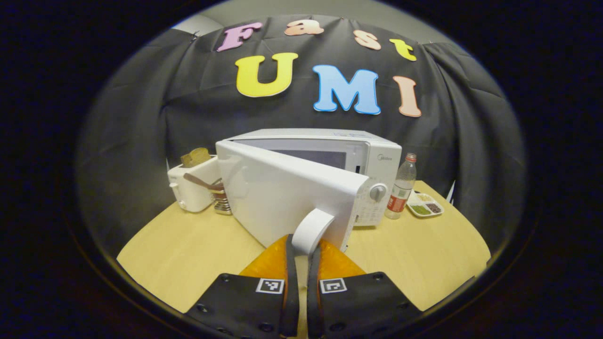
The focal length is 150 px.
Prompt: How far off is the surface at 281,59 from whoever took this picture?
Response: Close to 597mm.

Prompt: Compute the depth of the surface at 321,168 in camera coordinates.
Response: That's 144mm.

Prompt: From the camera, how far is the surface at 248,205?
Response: Looks like 272mm.

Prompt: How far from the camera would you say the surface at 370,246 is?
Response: Estimated at 320mm.

